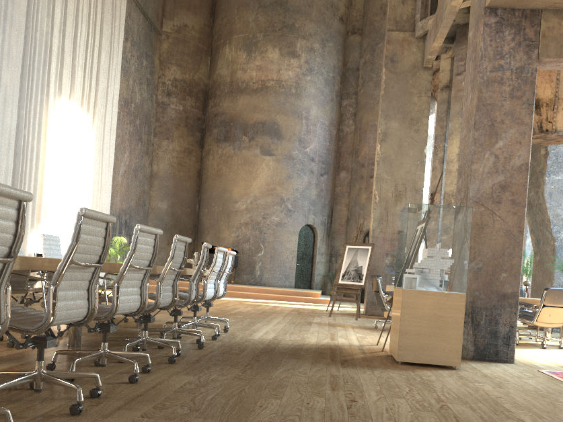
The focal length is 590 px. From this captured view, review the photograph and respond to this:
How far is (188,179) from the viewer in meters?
21.9

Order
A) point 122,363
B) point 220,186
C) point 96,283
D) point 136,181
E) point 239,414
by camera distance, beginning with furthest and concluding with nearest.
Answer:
point 220,186 > point 136,181 > point 122,363 > point 96,283 > point 239,414

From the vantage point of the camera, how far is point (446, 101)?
578 inches

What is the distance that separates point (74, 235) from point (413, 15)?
41.8 feet

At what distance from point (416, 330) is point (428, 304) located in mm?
274

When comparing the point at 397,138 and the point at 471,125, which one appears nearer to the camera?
the point at 471,125

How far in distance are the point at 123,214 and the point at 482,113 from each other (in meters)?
13.8

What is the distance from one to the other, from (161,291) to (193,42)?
62.4 feet

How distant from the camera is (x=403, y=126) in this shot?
13717 millimetres

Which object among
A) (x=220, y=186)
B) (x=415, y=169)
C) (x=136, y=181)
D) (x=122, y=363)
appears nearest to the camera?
(x=122, y=363)

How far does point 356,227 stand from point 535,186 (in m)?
8.46

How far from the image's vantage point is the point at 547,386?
16.1 feet

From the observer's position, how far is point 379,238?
13477 mm

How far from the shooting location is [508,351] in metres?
6.33

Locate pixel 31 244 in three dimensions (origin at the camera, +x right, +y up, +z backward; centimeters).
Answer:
(-531, -72, -1244)

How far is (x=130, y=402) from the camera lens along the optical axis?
3.16 metres

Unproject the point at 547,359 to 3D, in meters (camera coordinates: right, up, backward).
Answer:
(3.21, -1.79, -7.03)

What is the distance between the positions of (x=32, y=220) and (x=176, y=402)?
1041 cm

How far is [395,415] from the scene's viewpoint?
334cm

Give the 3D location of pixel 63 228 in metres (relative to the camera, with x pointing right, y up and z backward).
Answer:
(-5.13, -0.42, -13.87)

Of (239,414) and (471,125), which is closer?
(239,414)

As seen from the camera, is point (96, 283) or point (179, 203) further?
point (179, 203)

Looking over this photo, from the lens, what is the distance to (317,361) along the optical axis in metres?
5.29
